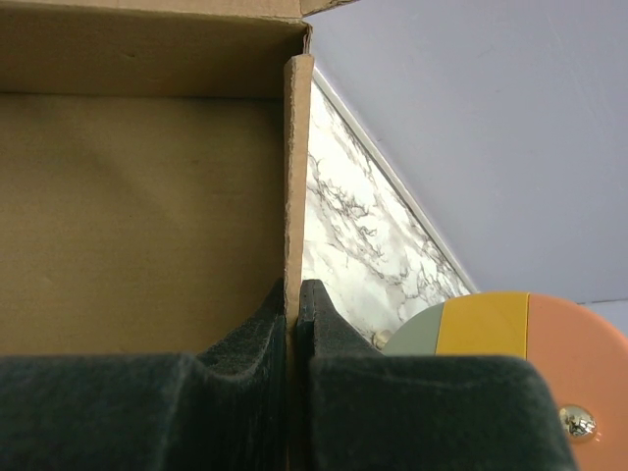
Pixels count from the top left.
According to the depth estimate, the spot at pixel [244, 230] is 16.5 cm from the camera.
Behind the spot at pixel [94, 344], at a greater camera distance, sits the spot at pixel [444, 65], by 28.9 cm.
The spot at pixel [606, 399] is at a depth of 25.6 cm.
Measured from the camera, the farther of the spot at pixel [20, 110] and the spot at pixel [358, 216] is the spot at pixel [358, 216].
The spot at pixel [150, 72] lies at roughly 14.0 cm from the camera.
